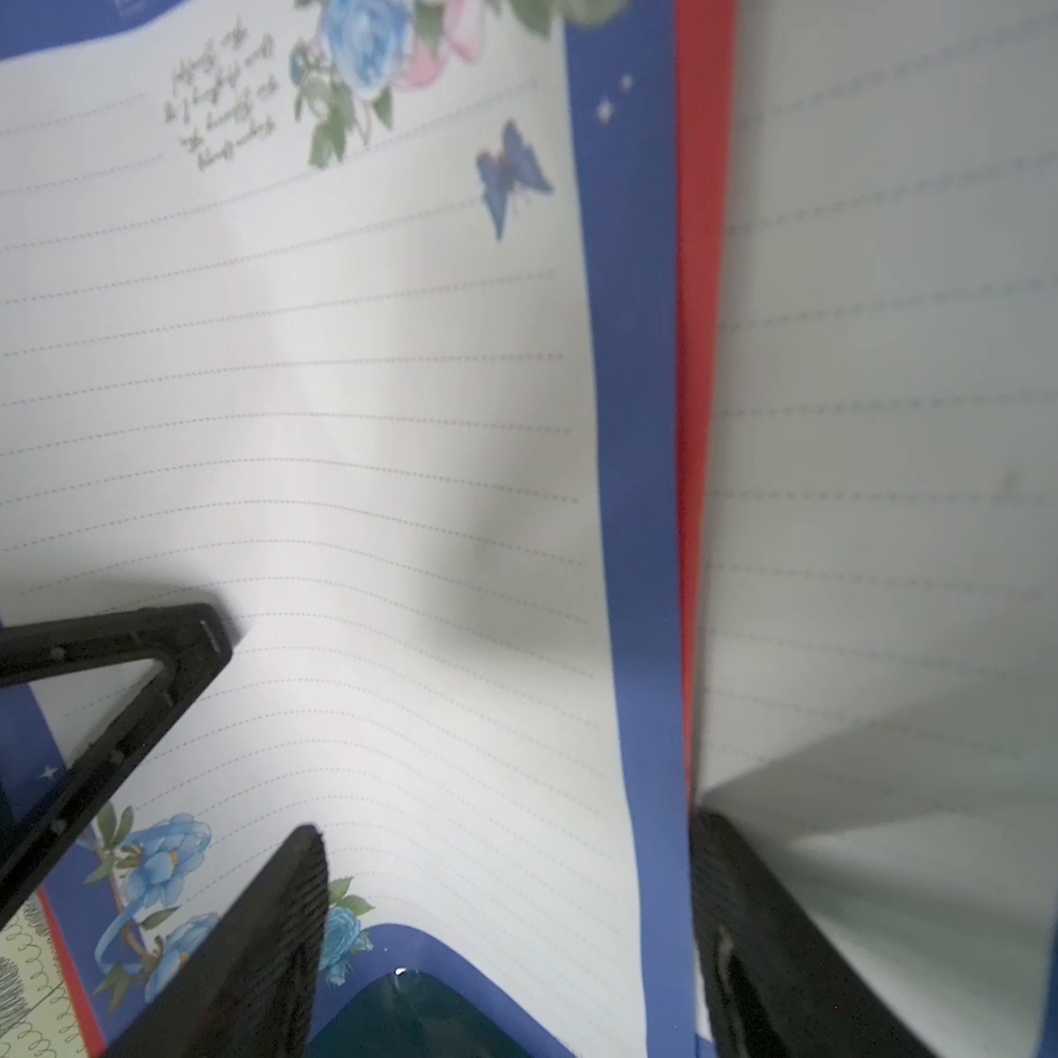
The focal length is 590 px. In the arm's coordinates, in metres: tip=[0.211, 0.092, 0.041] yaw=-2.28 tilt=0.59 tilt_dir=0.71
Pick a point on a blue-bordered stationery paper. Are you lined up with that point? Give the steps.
Blue-bordered stationery paper: pixel (235, 277)
Where the gripper would land: (567, 769)
Error right in the image ≈ -0.063 m
Error up in the image ≈ 0.080 m
Image right, in the arm's axes = (cos(yaw), sin(yaw)) = (cos(-2.28), sin(-2.28)) = (-0.651, -0.759)
Image up, in the arm's axes = (-sin(yaw), cos(yaw)) = (0.759, -0.651)
Move = error right × image right + error up × image up = -0.063 × (-0.651, -0.759) + 0.080 × (0.759, -0.651) = (0.102, -0.004) m
Goal = tip + move = (0.211, 0.092) + (0.102, -0.004) = (0.313, 0.088) m
Distance to move = √(0.102² + (-0.004)²) = 0.102 m
Lined up (within 0.02 m)? 0.102 ≥ 0.02, so no
